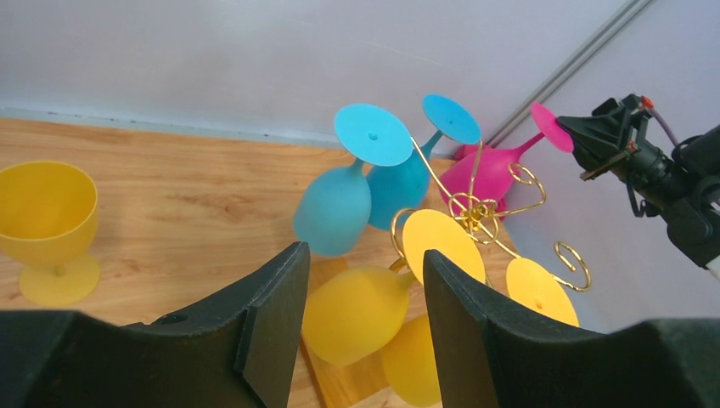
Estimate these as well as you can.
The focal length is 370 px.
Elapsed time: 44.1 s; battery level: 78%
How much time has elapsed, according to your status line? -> The elapsed time is 44.1 s.
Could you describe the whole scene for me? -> A gold wire rack on a wooden tabletop holds yellow, blue and pink plastic goblets upside down, while another yellow goblet stands upright on the left. Two black gripper fingers reach in from the bottom, and another black robot arm is at the right, next to the pink goblet's base. Behind the table is a plain, pale wall.
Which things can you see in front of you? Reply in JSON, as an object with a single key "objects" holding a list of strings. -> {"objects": ["yellow plastic goblets", "blue plastic goblets", "pink plastic goblet", "gold wire rack", "wooden tabletop", "black gripper fingers", "black robot arm", "pale wall"]}
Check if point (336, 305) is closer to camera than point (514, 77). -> Yes
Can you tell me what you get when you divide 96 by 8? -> Dividing 96 by 8 gives 12.
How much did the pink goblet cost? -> Can't tell from the photo.
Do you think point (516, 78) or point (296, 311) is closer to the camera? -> Point (296, 311)
